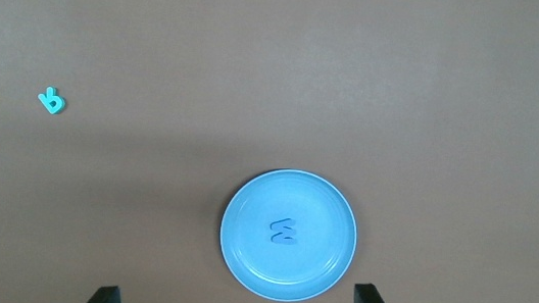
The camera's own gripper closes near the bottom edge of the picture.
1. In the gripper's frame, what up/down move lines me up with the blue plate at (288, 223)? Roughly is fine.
10 centimetres down
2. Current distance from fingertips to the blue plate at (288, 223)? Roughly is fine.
43 centimetres
